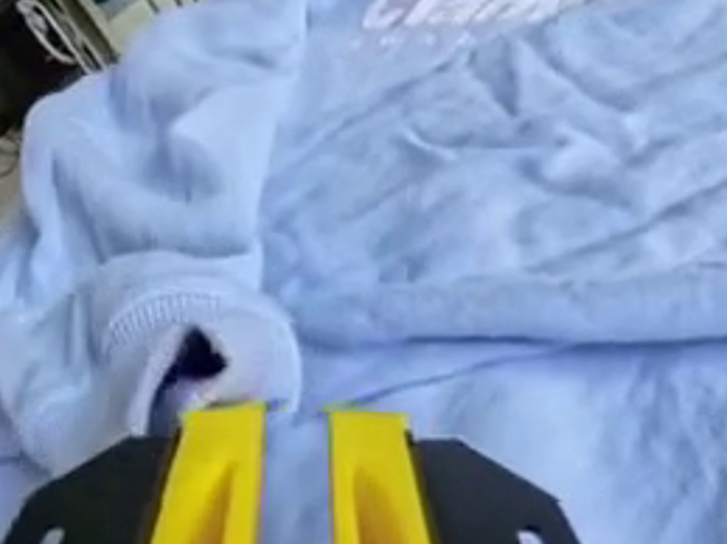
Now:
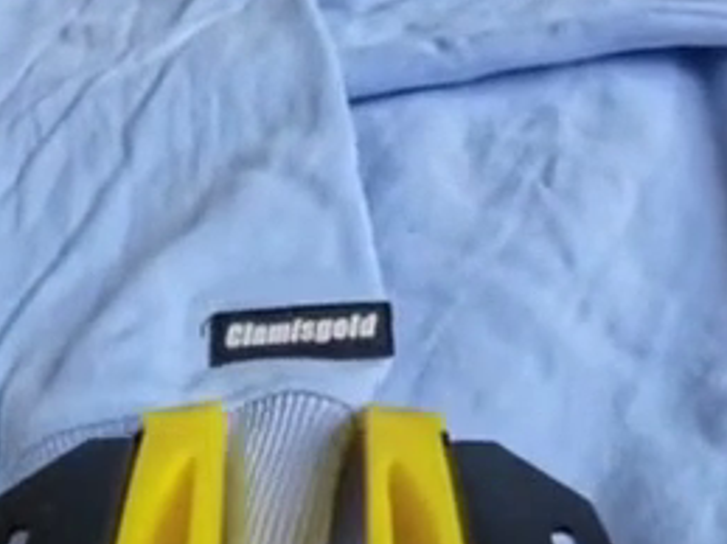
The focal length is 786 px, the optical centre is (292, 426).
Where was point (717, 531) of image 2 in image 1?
out of view
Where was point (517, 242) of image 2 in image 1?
out of view
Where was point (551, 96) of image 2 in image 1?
out of view
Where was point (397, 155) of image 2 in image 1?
out of view
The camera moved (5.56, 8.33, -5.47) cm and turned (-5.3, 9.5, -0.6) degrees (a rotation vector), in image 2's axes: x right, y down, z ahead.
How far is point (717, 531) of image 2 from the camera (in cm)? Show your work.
In image 1: out of view, so can't triangulate
Estimated depth ≈ 17.0 cm
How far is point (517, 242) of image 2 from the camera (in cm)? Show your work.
In image 1: out of view, so can't triangulate
Estimated depth ≈ 22.8 cm
